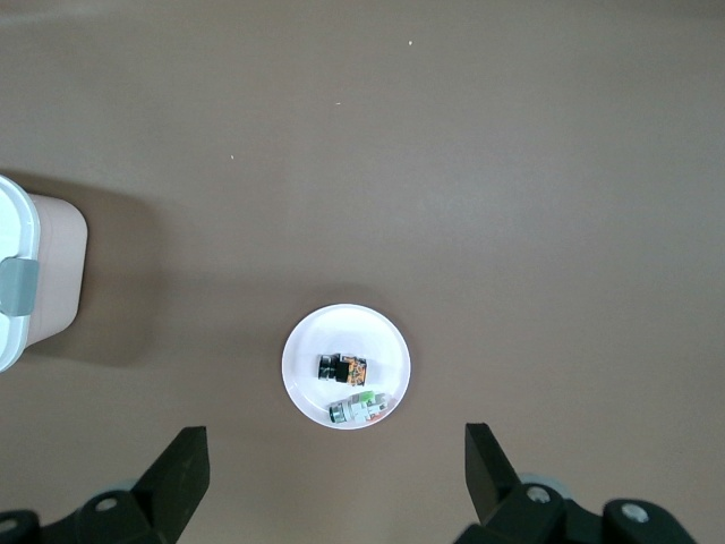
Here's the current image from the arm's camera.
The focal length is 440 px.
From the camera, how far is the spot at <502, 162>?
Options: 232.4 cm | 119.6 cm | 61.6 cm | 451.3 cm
61.6 cm
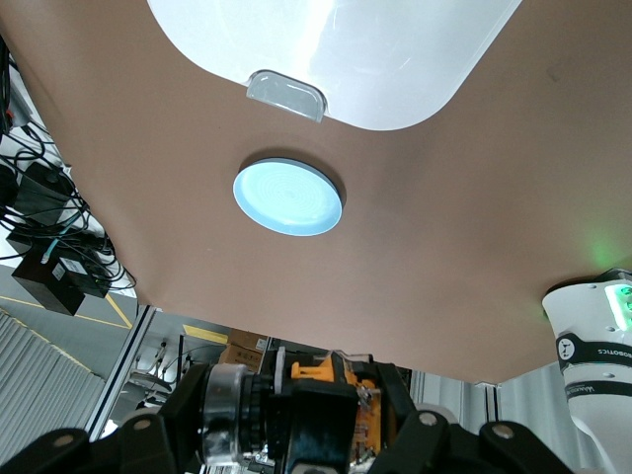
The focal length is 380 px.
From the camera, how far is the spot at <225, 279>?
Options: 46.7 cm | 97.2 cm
97.2 cm
